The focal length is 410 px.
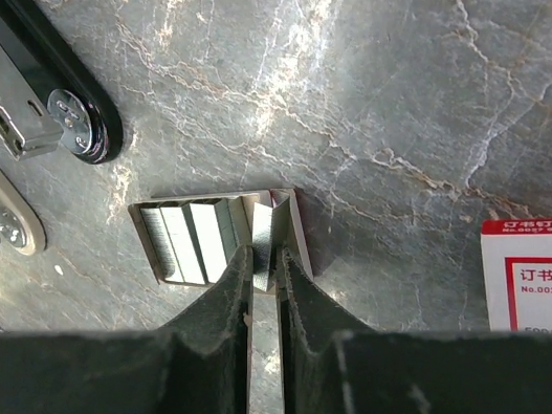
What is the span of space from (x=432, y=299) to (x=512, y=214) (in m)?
0.038

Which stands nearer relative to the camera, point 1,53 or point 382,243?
point 382,243

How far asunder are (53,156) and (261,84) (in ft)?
0.443

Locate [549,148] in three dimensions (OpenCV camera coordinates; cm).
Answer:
(6.7, -1.4, 10.1)

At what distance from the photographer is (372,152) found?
12.4cm

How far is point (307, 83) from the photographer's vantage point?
12.5cm

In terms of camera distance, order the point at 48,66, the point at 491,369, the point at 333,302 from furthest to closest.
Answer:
the point at 48,66 > the point at 333,302 > the point at 491,369

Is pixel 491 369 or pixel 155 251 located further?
pixel 155 251

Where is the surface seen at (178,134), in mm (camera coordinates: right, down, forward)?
(-38, -28, 160)

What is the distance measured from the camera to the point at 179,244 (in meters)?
0.172

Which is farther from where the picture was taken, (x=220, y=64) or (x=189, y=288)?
(x=189, y=288)

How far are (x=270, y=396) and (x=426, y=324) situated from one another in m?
0.095

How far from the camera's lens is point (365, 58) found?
11.4cm

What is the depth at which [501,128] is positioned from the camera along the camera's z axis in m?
0.104

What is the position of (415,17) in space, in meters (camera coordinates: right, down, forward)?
(0.035, -0.048, 0.104)

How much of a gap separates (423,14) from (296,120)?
4.7 cm

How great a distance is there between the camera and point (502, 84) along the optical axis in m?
0.100

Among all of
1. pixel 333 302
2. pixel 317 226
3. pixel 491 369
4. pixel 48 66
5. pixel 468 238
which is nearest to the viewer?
pixel 491 369

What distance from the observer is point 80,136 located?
174 mm

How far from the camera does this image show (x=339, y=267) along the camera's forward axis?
14.7 centimetres

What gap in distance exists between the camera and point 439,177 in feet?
0.383

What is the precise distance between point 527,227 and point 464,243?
0.020 m

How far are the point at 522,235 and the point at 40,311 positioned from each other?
0.315 meters
